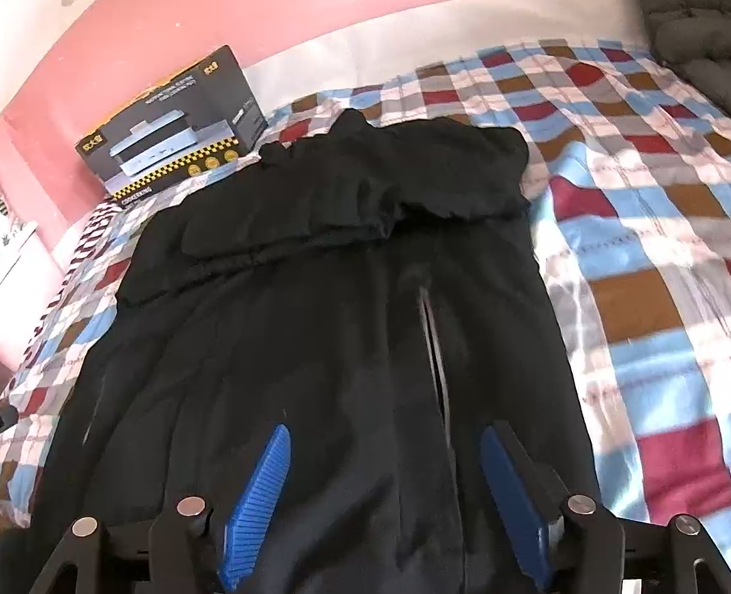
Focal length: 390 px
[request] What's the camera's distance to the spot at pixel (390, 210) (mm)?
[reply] 337
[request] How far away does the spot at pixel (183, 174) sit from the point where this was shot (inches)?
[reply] 31.4
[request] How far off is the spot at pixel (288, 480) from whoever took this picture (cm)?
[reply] 20.3
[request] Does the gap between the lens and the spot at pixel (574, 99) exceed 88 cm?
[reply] no
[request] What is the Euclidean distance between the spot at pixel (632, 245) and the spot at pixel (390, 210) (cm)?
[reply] 22.6
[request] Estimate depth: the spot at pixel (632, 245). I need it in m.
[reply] 0.290
